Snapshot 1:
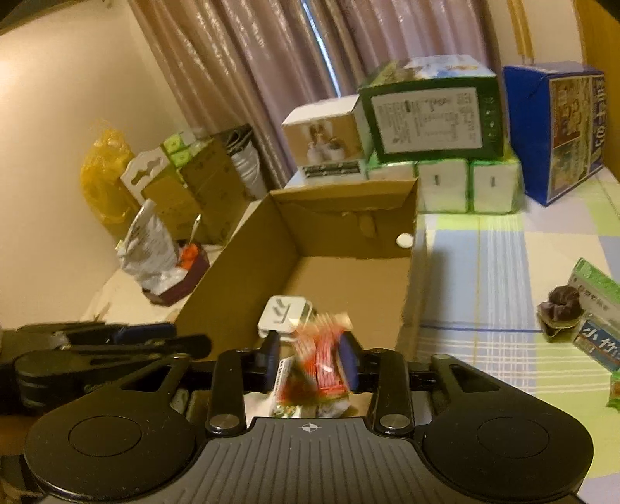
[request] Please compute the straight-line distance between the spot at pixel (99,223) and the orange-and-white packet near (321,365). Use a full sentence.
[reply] The distance from the spot at pixel (99,223) to the orange-and-white packet near (321,365) is 168.7 cm.
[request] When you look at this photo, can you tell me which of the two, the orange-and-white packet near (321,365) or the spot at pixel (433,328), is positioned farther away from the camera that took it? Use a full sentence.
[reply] Of the two, the orange-and-white packet near (321,365) and the spot at pixel (433,328), the farther is the spot at pixel (433,328).
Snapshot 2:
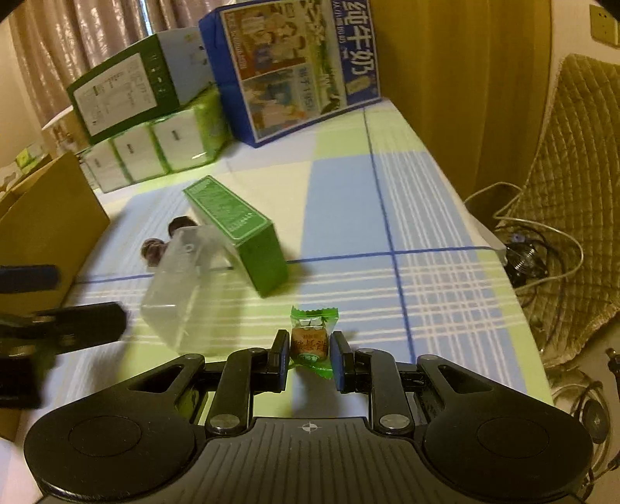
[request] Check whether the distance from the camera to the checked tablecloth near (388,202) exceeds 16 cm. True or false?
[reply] True.
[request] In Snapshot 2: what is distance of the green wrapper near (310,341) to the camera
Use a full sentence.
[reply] The picture puts the green wrapper near (310,341) at a depth of 14.2 cm.
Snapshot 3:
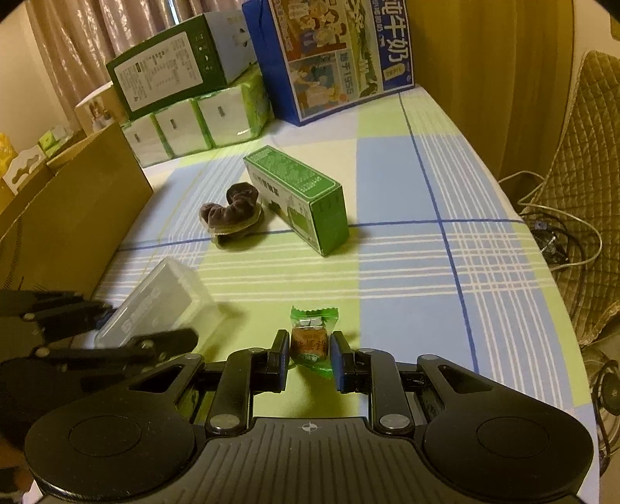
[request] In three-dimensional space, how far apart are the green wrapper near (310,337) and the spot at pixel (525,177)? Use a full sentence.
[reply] The spot at pixel (525,177) lies at a distance from the green wrapper near (310,337) of about 85.3 cm.
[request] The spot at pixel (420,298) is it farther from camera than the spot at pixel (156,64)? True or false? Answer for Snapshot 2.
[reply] False.
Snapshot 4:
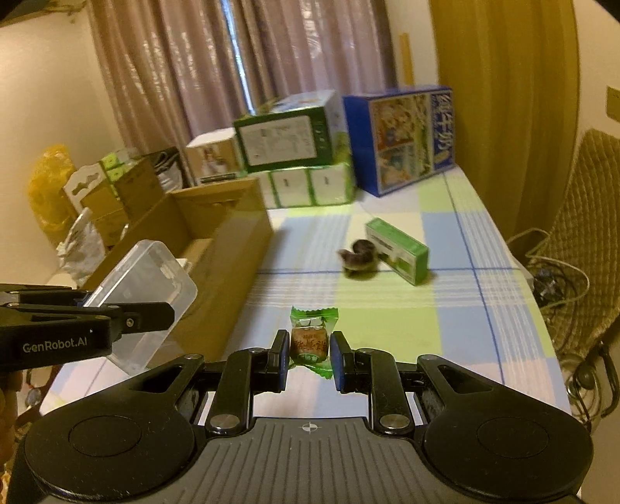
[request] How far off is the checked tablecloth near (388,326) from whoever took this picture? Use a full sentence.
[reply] The range from the camera to the checked tablecloth near (388,326) is 37.6 cm.
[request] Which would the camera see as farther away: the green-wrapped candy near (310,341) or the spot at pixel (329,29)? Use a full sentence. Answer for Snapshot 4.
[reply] For the green-wrapped candy near (310,341) versus the spot at pixel (329,29), the deeper object is the spot at pixel (329,29).
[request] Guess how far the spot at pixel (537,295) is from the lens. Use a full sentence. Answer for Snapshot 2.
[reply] The estimated depth of the spot at pixel (537,295) from the camera is 51.5 cm.
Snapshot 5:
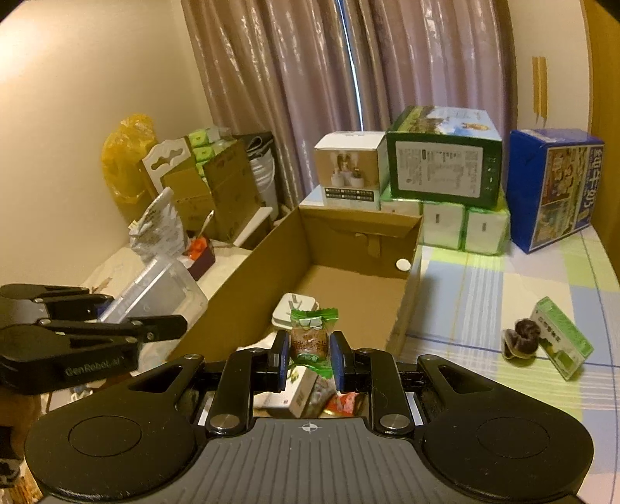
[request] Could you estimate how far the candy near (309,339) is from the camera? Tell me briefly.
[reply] The candy near (309,339) sits 14.3 cm from the camera.
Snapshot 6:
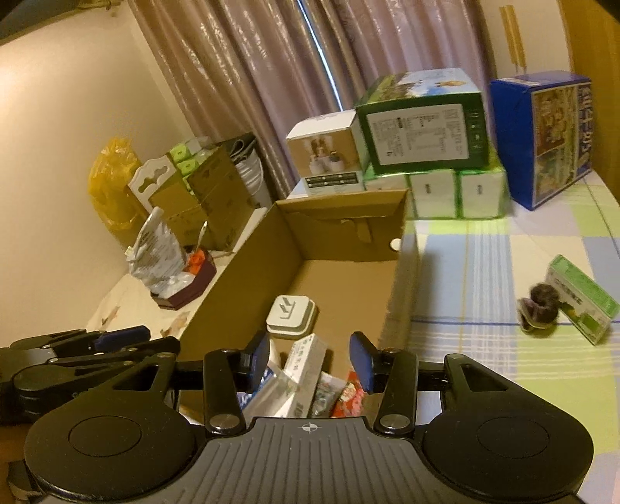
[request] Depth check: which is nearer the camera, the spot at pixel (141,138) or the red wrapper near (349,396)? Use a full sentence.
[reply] Between the red wrapper near (349,396) and the spot at pixel (141,138), the nearer to the camera turns out to be the red wrapper near (349,396).
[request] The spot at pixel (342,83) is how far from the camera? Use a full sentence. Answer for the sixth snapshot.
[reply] The spot at pixel (342,83) lies at roughly 122.7 cm from the camera.
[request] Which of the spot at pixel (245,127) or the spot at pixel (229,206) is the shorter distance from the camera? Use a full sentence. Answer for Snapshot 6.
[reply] Weighing the spot at pixel (245,127) against the spot at pixel (229,206) for camera distance, the nearer is the spot at pixel (229,206).
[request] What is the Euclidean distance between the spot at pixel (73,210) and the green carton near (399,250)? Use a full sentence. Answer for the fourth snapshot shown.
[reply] The distance of the spot at pixel (73,210) from the green carton near (399,250) is about 160.5 cm.
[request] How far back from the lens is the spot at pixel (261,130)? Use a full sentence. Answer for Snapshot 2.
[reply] The distance from the camera to the spot at pixel (261,130) is 39.8 cm.
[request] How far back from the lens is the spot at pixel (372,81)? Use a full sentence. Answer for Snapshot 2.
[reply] From where the picture was taken, the spot at pixel (372,81) is about 45.3 cm away.
